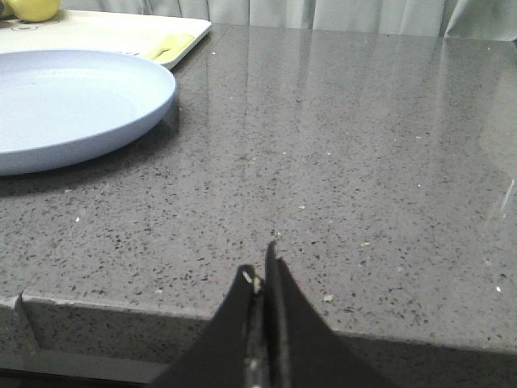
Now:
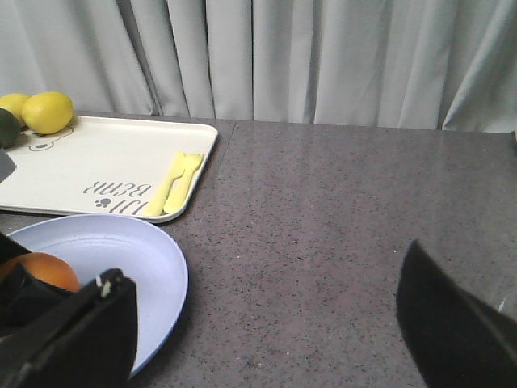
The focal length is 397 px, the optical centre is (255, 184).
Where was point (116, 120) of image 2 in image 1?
[103, 14]
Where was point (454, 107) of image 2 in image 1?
[457, 12]
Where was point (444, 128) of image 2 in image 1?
[447, 36]
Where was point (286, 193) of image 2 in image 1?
[283, 65]
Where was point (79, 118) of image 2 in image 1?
[66, 12]
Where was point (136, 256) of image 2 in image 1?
[121, 88]
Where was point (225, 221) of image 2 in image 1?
[218, 77]
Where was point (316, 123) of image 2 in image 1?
[314, 28]
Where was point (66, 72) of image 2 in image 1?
out of view
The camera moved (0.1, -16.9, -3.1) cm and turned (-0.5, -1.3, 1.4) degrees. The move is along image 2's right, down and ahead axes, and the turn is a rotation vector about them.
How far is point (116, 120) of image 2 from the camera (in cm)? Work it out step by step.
Same point in image 1: (103, 14)
Lens distortion: small
Without the rotation = (103, 14) rotated by (0.5, 1.3, -1.4) degrees = (109, 15)
Shift in y = 15 - 120 = -105 px
Pixels from centre = 15 - 184 = -169 px
Depth = (focal length * move down - pixels from centre * move ahead) / shift = (397 * (-16.9) - (-169) * (-3.1)) / (-105) = (-6709.3 - 523.9) / (-105) = -7233.2 / (-105) = 68.9 cm
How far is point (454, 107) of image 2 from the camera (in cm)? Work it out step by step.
Same point in image 1: (457, 12)
Lens distortion: small
Without the rotation = (457, 12) rotated by (0.5, 1.3, -1.4) degrees = (465, 1)
Shift in y = 1 - 107 = -106 px
Pixels from centre = 1 - 184 = -183 px
Depth = (focal length * move down - pixels from centre * move ahead) / shift = (397 * (-16.9) - (-183) * (-3.1)) / (-106) = (-6709.3 - 567.3) / (-106) = -7276.6 / (-106) = 68.6 cm
